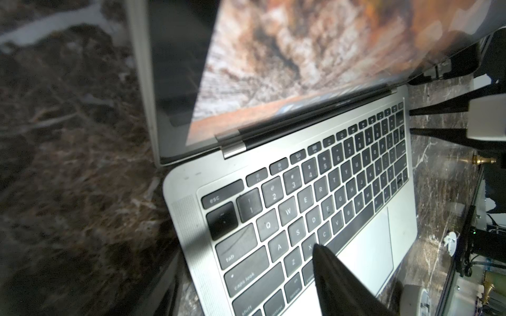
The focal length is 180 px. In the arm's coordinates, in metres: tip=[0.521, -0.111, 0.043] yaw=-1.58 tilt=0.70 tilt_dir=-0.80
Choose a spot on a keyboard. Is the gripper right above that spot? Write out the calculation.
Keyboard: pixel (308, 200)
Going straight down, the gripper lands at: (237, 242)
Error right in the picture ≈ 0.062 m
Error up in the picture ≈ 0.016 m
Picture right, in the arm's axes = (cos(yaw), sin(yaw)) = (cos(-1.58), sin(-1.58)) = (-0.009, -1.000)
Picture up, in the arm's axes = (-sin(yaw), cos(yaw)) = (1.000, -0.009)
Move = error right * picture right + error up * picture up = 0.062 * (-0.009, -1.000) + 0.016 * (1.000, -0.009) = (0.015, -0.062) m
Target = tip + move = (0.521, -0.111) + (0.015, -0.062) = (0.536, -0.173) m
Distance to move = sqrt(0.015^2 + (-0.062)^2) = 0.064 m
Lined up (within 0.02 m)? 0.064 >= 0.02, so no
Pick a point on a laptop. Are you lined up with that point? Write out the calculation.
Laptop: pixel (283, 149)
Going straight down, the gripper lands at: (237, 242)
Error right in the picture ≈ 0.037 m
Error up in the picture ≈ 0.052 m
Picture right, in the arm's axes = (cos(yaw), sin(yaw)) = (cos(-1.58), sin(-1.58)) = (-0.009, -1.000)
Picture up, in the arm's axes = (-sin(yaw), cos(yaw)) = (1.000, -0.009)
Move = error right * picture right + error up * picture up = 0.037 * (-0.009, -1.000) + 0.052 * (1.000, -0.009) = (0.052, -0.037) m
Target = tip + move = (0.521, -0.111) + (0.052, -0.037) = (0.573, -0.148) m
Distance to move = sqrt(0.052^2 + (-0.037)^2) = 0.064 m
Lined up (within 0.02 m)? 0.064 >= 0.02, so no
